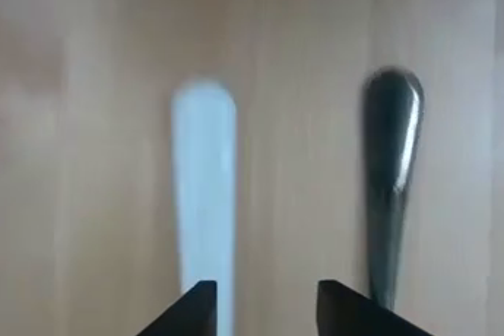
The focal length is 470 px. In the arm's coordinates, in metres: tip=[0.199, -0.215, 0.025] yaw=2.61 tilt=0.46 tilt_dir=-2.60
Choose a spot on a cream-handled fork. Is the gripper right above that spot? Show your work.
Cream-handled fork: at (205, 168)
Spot straight below the gripper: (222, 282)
Offset right in the image ≈ -0.007 m
Offset up in the image ≈ 0.037 m
Image right, in the arm's axes = (cos(yaw), sin(yaw)) = (cos(2.61), sin(2.61)) = (-0.862, 0.507)
Image up, in the arm's axes = (-sin(yaw), cos(yaw)) = (-0.507, -0.862)
Move = offset right × image right + offset up × image up = -0.007 × (-0.862, 0.507) + 0.037 × (-0.507, -0.862) = (-0.013, -0.035) m
Goal = tip + move = (0.199, -0.215) + (-0.013, -0.035) = (0.186, -0.250) m
Distance to move = √((-0.013)² + (-0.035)²) = 0.037 m
Lined up (within 0.02 m)? 0.037 ≥ 0.02, so no
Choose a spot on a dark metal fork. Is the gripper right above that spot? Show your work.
Dark metal fork: at (390, 168)
Spot straight below the gripper: (222, 282)
Offset right in the image ≈ 0.060 m
Offset up in the image ≈ 0.039 m
Image right, in the arm's axes = (cos(yaw), sin(yaw)) = (cos(2.61), sin(2.61)) = (-0.862, 0.507)
Image up, in the arm's axes = (-sin(yaw), cos(yaw)) = (-0.507, -0.862)
Move = offset right × image right + offset up × image up = 0.060 × (-0.862, 0.507) + 0.039 × (-0.507, -0.862) = (-0.071, -0.003) m
Goal = tip + move = (0.199, -0.215) + (-0.071, -0.003) = (0.128, -0.218) m
Distance to move = √((-0.071)² + (-0.003)²) = 0.071 m
Lined up (within 0.02 m)? 0.071 ≥ 0.02, so no
